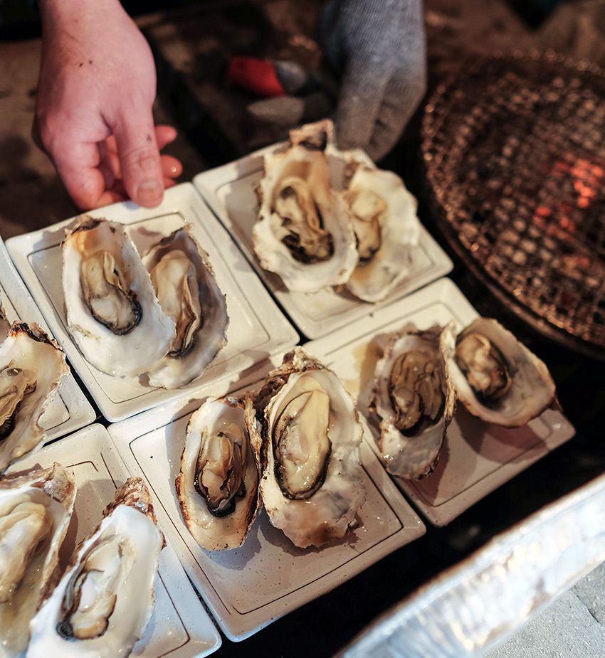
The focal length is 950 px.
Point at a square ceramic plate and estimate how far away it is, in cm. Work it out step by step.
Position in the image: (265, 546)
Edge pixels: (109, 431), (359, 572)
Size in the image = √((359 − 109)² + (572 − 431)²) = 287 px
Physical size ≈ 16.2 cm
Depth = focal length × physical size / size in the image = 950 × 16.2 / 287 = 53.6 cm
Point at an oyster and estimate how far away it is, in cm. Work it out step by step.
Position in the image: (307, 451)
Edge pixels: (297, 347), (319, 545)
Size in the image = √((319 − 297)² + (545 − 347)²) = 199 px
Physical size ≈ 11.6 cm
Depth = focal length × physical size / size in the image = 950 × 11.6 / 199 = 55.4 cm
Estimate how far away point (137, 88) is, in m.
0.616
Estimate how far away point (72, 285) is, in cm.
56.0
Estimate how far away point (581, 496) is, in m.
0.441
